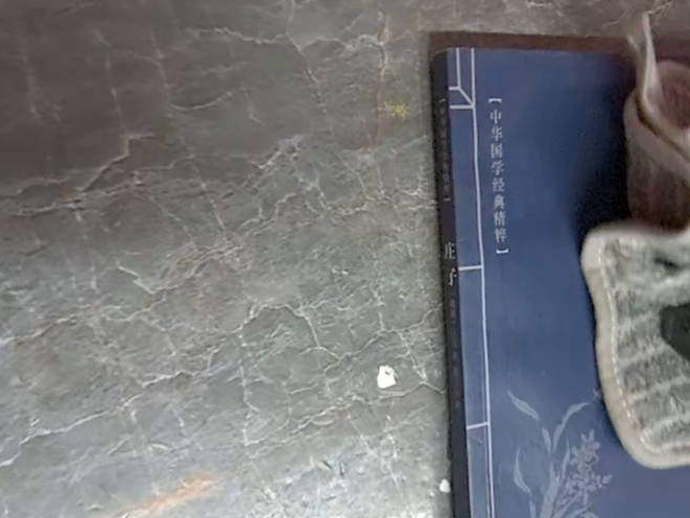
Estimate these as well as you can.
The distance between the lens and the spot at pixel x=469, y=458 is 23.5 cm.
The distance from the camera to the bunched grey cloth at pixel x=671, y=265 is 24.1 cm.
The photo places the spot at pixel x=585, y=325 at a depth of 25.5 cm.
The distance between the lens and the spot at pixel x=660, y=107 is 23.6 cm.
Of the spot at pixel x=69, y=398 and the spot at pixel x=384, y=496, the one with the larger depth is the spot at pixel x=384, y=496.
Seen from the camera, the spot at pixel x=89, y=152 lies at a depth of 19.4 cm.
Straight-line distance, the spot at pixel x=469, y=458 to the bunched grey cloth at pixel x=671, y=265: 9.2 cm.
